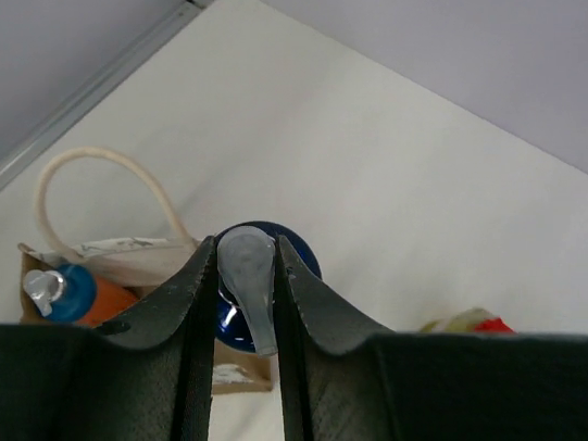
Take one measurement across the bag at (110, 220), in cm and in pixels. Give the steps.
True size ≈ 12.8 cm
Endpoints: (35, 209), (189, 233)
Size in pixels = sqrt((189 - 35)^2 + (233 - 209)^2) = 156 px
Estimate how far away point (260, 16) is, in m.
0.708
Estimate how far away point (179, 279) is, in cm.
9.9
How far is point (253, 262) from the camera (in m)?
0.114
